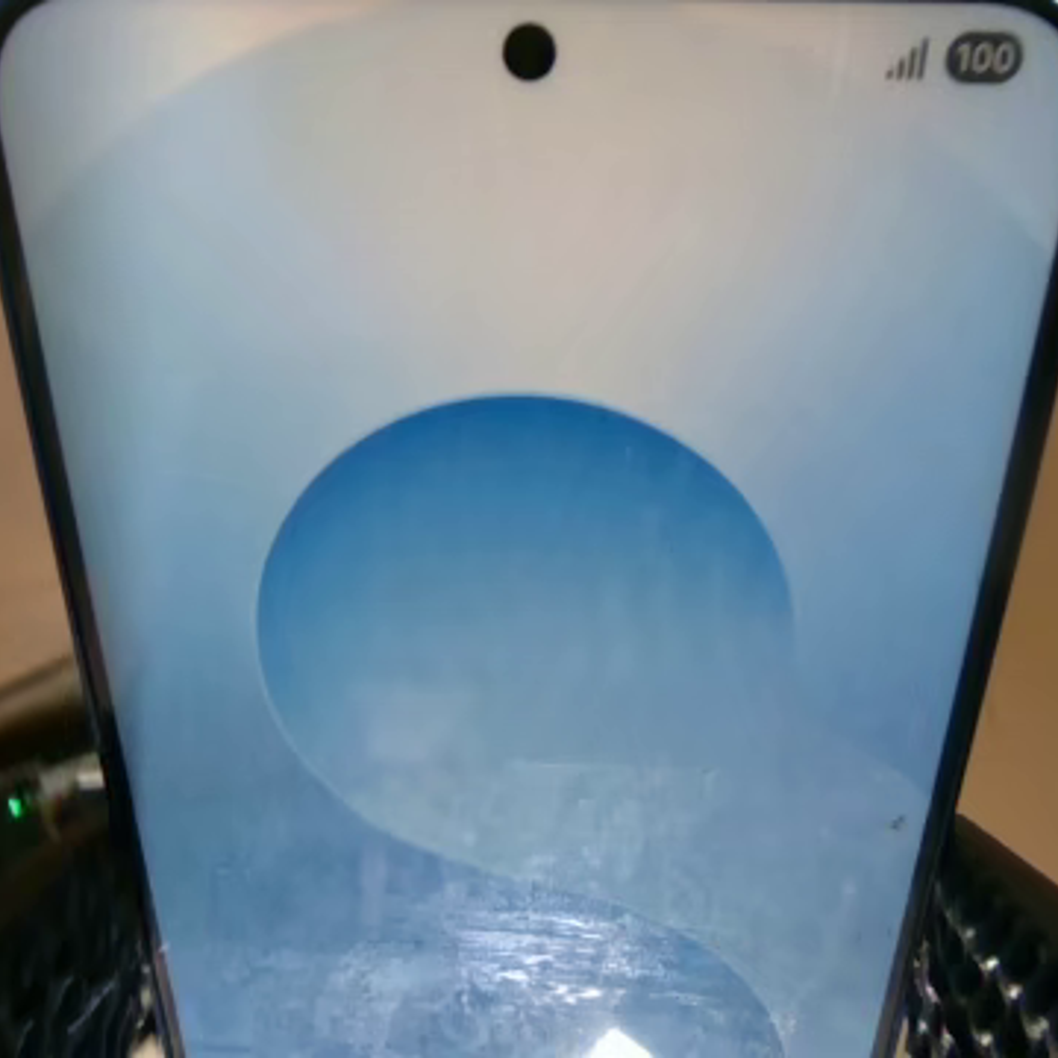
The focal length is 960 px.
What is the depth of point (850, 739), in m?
0.080
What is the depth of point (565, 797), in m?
0.083
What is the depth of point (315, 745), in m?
0.082
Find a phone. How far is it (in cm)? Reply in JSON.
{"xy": [542, 298], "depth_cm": 6.6}
